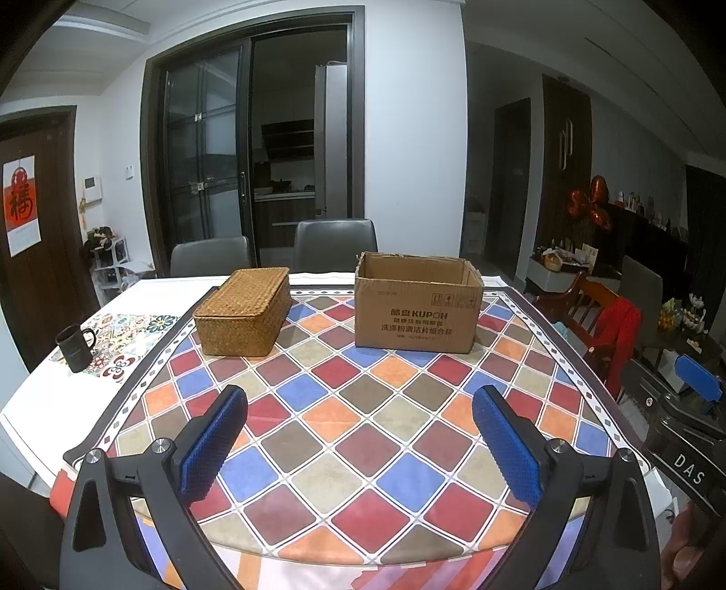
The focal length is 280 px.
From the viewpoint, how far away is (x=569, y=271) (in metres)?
2.055

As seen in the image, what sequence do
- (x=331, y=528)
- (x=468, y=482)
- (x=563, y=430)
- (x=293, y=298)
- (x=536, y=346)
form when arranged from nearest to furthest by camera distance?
(x=331, y=528)
(x=468, y=482)
(x=563, y=430)
(x=536, y=346)
(x=293, y=298)

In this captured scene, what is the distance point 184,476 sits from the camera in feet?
0.186

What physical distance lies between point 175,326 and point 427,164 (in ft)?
4.795

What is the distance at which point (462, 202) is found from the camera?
151.1 cm

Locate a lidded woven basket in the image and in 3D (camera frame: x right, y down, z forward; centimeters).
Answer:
(244, 310), at (-22.0, 0.3, 50.1)

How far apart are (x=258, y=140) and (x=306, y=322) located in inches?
141.40

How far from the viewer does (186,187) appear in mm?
1548

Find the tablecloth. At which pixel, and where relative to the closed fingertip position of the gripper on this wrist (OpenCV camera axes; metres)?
(363, 432), offset (0.005, 0.142, 0.242)

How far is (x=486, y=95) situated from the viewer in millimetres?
2619

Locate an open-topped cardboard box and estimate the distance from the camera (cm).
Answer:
(416,302), 48.7 cm

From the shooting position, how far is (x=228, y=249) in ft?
3.275

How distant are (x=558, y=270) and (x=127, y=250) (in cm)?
365.0

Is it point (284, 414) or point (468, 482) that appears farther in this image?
point (284, 414)

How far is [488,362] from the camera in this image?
506 millimetres

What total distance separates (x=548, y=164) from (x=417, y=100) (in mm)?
1630

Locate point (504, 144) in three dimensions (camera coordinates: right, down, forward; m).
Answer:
(1.812, -2.061, 2.710)

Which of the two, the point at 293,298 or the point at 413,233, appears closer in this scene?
the point at 293,298

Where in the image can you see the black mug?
(74, 347)

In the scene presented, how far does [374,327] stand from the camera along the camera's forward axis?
527mm

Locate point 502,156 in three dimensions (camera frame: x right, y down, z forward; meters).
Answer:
(1.807, -1.927, 2.829)
